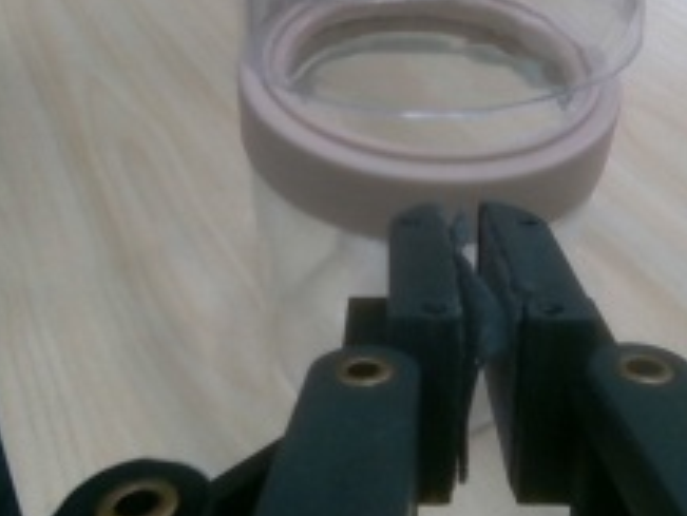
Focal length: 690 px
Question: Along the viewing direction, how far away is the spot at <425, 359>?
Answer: About 7 cm.

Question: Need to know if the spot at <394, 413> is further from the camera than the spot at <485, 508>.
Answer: No.

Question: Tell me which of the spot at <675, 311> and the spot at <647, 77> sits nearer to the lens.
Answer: The spot at <675, 311>.

